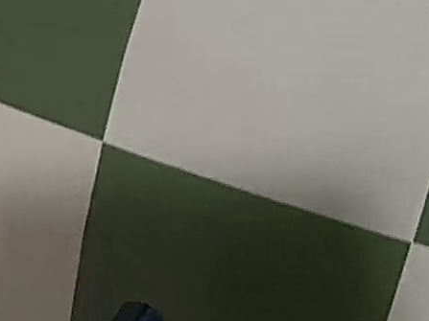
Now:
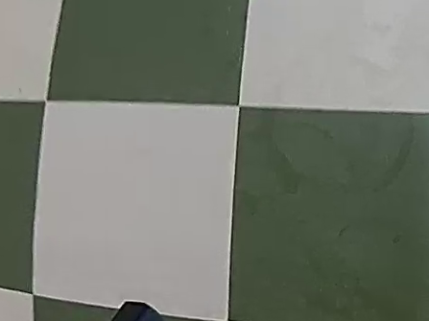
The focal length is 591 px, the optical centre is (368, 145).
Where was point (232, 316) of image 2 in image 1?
[422, 234]
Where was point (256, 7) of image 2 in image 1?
out of view
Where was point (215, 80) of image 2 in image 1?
out of view
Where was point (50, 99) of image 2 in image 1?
out of view
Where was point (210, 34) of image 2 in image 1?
out of view
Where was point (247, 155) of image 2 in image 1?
out of view
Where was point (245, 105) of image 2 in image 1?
out of view
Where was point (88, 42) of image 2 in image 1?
out of view
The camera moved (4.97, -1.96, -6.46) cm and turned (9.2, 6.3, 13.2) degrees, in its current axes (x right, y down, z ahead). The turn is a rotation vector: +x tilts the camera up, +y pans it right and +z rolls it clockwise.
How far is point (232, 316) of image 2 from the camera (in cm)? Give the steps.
Match in image 1: (422, 234)
Lens distortion: too large to triangulate
Depth by eye ≈ 18.9 cm
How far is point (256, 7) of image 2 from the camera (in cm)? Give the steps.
Match in image 1: out of view, so can't triangulate
Depth by eye ≈ 20.3 cm
